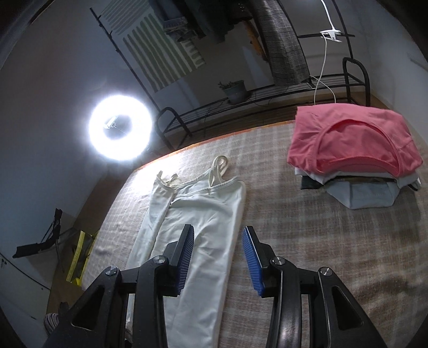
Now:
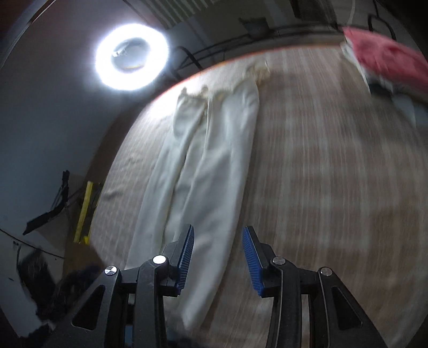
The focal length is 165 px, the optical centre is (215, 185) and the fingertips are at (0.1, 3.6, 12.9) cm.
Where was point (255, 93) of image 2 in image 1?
[213, 187]
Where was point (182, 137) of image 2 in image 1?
[155, 222]
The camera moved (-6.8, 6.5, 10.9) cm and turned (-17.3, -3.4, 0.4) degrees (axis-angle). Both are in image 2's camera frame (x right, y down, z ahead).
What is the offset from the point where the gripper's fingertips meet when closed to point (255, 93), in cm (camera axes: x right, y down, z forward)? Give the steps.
In image 1: (213, 187)
Lens distortion: too large to triangulate
Depth by eye ≈ 25.2 cm
Right of the camera ≈ 6.9 cm
Down from the camera ≈ -16.2 cm
From the fingertips = (right, down, depth) - fingertips = (6.9, -16.2, 25.2) - (0.1, 3.6, 12.9) = (6.8, -19.8, 12.3) cm
Between the fingers? no
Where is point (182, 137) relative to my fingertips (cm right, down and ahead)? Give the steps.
In image 1: (155, 222)
Lens distortion: too large to triangulate
Depth by eye ≈ 30.6 cm
Right of the camera ≈ -6.4 cm
Down from the camera ≈ -9.3 cm
From the fingertips = (right, down, depth) - fingertips = (-6.4, -9.3, 30.6) - (0.1, 3.6, 12.9) = (-6.5, -12.9, 17.7) cm
Between the fingers? no
